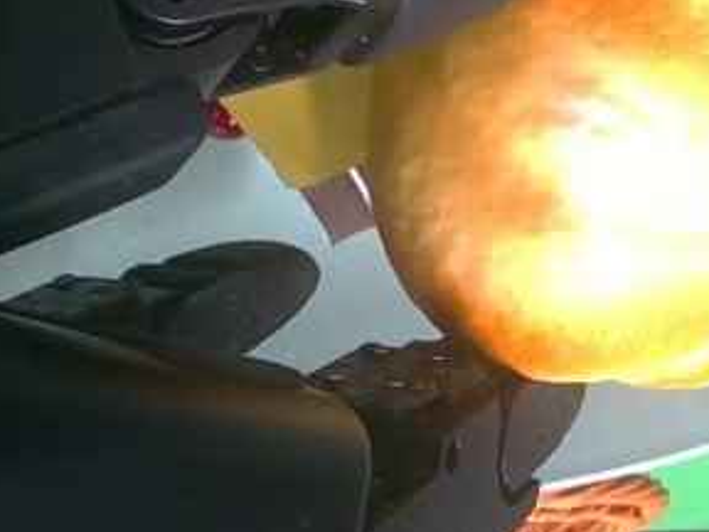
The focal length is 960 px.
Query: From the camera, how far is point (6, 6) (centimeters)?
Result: About 7.1cm
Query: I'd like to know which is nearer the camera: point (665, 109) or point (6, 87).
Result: Point (6, 87)
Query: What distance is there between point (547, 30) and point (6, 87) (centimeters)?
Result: About 5.9cm
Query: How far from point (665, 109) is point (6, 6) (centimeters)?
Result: About 6.7cm
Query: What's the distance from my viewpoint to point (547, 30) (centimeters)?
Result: About 10.3cm
